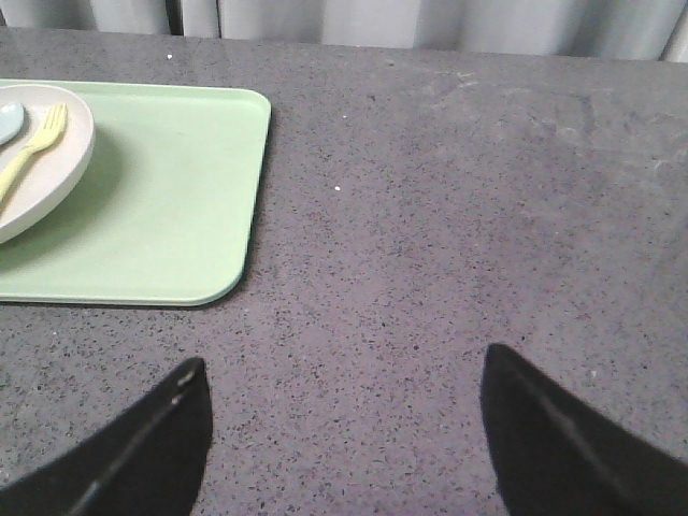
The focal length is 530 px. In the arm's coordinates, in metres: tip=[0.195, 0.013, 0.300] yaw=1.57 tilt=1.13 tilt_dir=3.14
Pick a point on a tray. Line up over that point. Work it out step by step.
Tray: pixel (160, 194)
Spot straight below the gripper: below the image
Error right in the image: about -0.153 m
Error up in the image: about 0.279 m
Image right, in the arm's axes = (cos(yaw), sin(yaw)) = (cos(1.57), sin(1.57)) = (0.001, 1.000)
Image up, in the arm's axes = (-sin(yaw), cos(yaw)) = (-1.000, 0.001)
Move = error right * image right + error up * image up = -0.153 * (0.001, 1.000) + 0.279 * (-1.000, 0.001) = (-0.279, -0.153) m
New position = tip + move = (0.195, 0.013) + (-0.279, -0.153) = (-0.084, -0.140) m
Length of the move = sqrt((-0.279)^2 + (-0.153)^2) = 0.318 m
Lined up to begin with (within 0.02 m)? 0.318 >= 0.02, so no
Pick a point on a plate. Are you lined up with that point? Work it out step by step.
Plate: pixel (48, 161)
Spot straight below the gripper: below the image
Error right in the image: about -0.254 m
Error up in the image: about 0.314 m
Image right, in the arm's axes = (cos(yaw), sin(yaw)) = (cos(1.57), sin(1.57)) = (0.001, 1.000)
Image up, in the arm's axes = (-sin(yaw), cos(yaw)) = (-1.000, 0.001)
Move = error right * image right + error up * image up = -0.254 * (0.001, 1.000) + 0.314 * (-1.000, 0.001) = (-0.314, -0.254) m
New position = tip + move = (0.195, 0.013) + (-0.314, -0.254) = (-0.119, -0.241) m
Length of the move = sqrt((-0.314)^2 + (-0.254)^2) = 0.404 m
Lined up (within 0.02 m)? 0.404 >= 0.02, so no
